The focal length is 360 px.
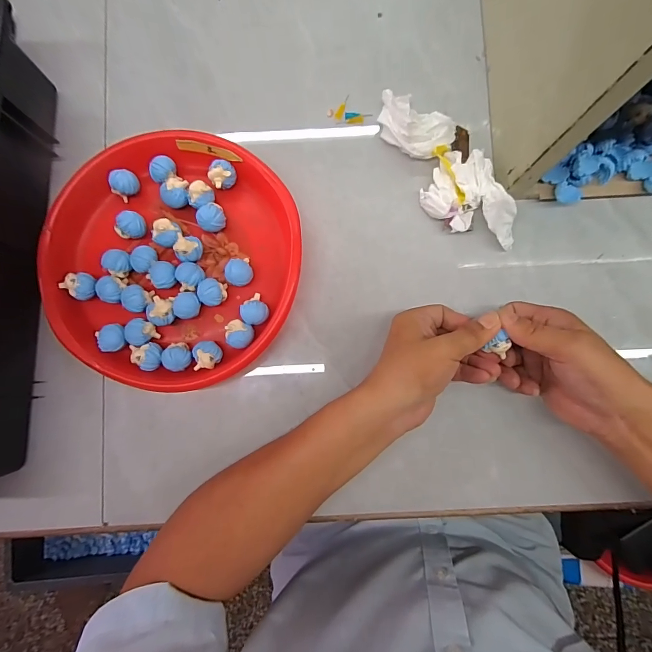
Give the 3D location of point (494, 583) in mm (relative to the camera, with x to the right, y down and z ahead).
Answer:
(163, 249, 343)

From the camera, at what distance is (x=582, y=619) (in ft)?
3.218

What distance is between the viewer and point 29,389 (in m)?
0.367

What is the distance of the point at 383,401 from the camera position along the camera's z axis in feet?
0.929

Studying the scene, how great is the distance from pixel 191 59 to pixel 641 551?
0.956 meters

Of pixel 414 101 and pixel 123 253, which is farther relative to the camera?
pixel 414 101

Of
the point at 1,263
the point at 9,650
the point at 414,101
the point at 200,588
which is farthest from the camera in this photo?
the point at 9,650

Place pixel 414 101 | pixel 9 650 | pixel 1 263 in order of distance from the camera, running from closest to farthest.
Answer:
1. pixel 1 263
2. pixel 414 101
3. pixel 9 650

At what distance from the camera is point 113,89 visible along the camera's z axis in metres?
0.413

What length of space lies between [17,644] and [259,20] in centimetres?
158.5

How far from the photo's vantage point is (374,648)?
0.261 metres

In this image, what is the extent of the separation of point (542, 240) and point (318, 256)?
0.238m

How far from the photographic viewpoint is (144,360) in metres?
0.351

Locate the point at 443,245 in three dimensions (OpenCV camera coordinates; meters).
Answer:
(0.124, -0.085, 0.381)

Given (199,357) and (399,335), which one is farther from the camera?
(199,357)

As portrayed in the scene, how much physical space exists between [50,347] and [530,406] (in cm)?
50.9

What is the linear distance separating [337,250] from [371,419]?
0.184 m

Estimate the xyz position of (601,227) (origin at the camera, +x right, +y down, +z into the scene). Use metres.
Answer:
(0.290, -0.103, 0.378)

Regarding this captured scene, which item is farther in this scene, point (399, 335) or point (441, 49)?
point (441, 49)

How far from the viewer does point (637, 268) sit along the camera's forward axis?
0.366 m

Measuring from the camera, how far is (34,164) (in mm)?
363

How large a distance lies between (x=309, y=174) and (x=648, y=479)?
415 millimetres

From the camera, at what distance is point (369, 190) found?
15.36 inches
